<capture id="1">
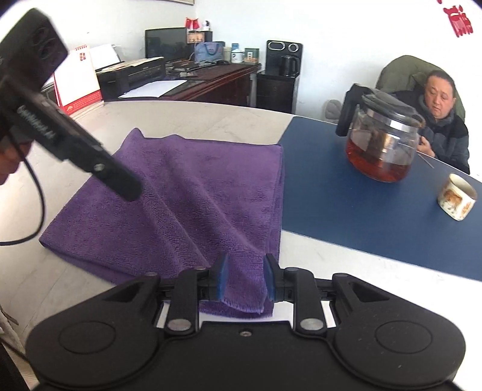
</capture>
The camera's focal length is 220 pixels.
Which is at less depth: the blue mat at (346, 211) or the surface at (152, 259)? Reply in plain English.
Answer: Of the blue mat at (346, 211) and the surface at (152, 259), nearest the camera position is the surface at (152, 259).
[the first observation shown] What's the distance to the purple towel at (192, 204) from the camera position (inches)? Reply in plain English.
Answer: From where the picture was taken, the purple towel at (192, 204) is about 10.0 inches away.
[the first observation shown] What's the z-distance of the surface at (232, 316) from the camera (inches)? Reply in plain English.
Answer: Seen from the camera, the surface at (232, 316) lies at a depth of 6.3 inches.
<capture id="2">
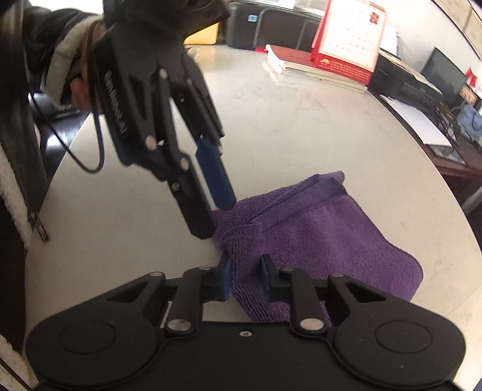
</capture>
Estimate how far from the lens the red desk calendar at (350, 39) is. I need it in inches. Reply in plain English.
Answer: Measured from the camera, the red desk calendar at (350, 39) is 14.8 inches away.
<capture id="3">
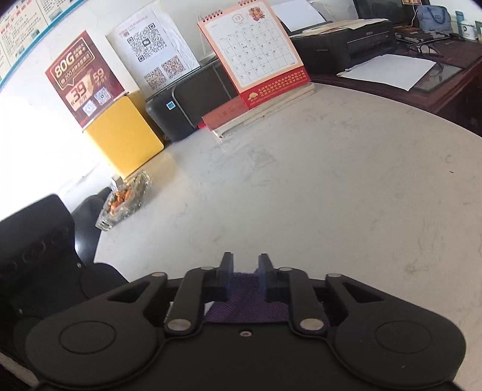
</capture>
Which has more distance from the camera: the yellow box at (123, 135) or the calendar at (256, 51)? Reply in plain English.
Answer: Given the calendar at (256, 51) and the yellow box at (123, 135), the farther one from the lens is the yellow box.
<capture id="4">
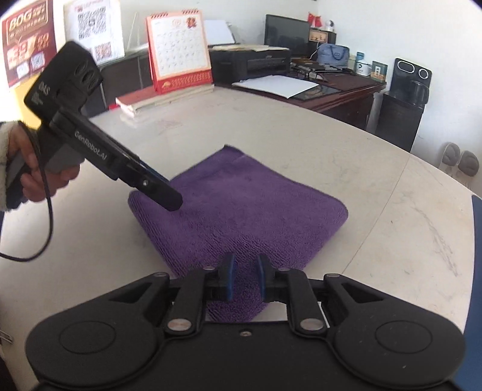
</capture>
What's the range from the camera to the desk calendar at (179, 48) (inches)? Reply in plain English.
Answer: Along the camera's viewing axis, the desk calendar at (179, 48) is 17.6 inches out.
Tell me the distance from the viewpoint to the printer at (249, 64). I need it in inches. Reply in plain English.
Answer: The printer at (249, 64) lies at roughly 27.2 inches from the camera.
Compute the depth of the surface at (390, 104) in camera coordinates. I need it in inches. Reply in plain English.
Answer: From the viewpoint of this photo, the surface at (390, 104) is 42.4 inches away.
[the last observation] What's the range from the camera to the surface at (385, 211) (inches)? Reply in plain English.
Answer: The surface at (385, 211) appears at a camera distance of 9.0 inches.
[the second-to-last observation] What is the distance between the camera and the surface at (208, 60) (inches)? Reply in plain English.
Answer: The surface at (208, 60) appears at a camera distance of 21.8 inches.
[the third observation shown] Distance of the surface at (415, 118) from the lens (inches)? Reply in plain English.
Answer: The camera sees the surface at (415, 118) at a depth of 9.6 inches.
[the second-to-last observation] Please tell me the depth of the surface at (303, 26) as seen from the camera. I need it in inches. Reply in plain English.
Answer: From the lens, the surface at (303, 26) is about 24.4 inches away.
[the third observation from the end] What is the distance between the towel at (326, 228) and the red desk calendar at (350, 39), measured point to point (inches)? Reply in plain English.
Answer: A straight line from the towel at (326, 228) to the red desk calendar at (350, 39) would be 18.6 inches long.
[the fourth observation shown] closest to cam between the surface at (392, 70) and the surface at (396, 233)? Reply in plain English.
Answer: In the comparison between the surface at (392, 70) and the surface at (396, 233), the closer to the camera is the surface at (396, 233).
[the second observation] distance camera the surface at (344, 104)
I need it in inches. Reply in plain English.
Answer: Seen from the camera, the surface at (344, 104) lies at a depth of 16.0 inches.
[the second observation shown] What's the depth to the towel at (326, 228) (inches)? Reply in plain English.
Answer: The towel at (326, 228) appears at a camera distance of 8.4 inches.
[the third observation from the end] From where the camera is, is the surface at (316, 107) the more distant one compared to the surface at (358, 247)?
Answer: Yes.
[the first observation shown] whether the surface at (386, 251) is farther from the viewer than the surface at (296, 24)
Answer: No.
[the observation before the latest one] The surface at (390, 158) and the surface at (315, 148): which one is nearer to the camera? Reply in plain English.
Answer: For the surface at (390, 158) versus the surface at (315, 148), closer to the camera is the surface at (390, 158).
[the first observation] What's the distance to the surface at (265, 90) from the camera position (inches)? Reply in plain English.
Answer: The surface at (265, 90) is at a depth of 58.3 inches.
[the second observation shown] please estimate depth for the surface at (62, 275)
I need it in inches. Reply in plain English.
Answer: The camera sees the surface at (62, 275) at a depth of 5.5 inches.
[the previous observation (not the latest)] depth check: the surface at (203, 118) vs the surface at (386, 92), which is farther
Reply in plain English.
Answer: Comparing how far the surface at (203, 118) and the surface at (386, 92) are from the camera, the farther is the surface at (203, 118).
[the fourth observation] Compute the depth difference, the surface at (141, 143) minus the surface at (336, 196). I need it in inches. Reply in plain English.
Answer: The difference in camera distance, the surface at (141, 143) minus the surface at (336, 196), is 4.0 inches.
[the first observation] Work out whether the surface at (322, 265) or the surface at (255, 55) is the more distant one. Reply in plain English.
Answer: Of the surface at (322, 265) and the surface at (255, 55), the more distant from the viewpoint is the surface at (255, 55).
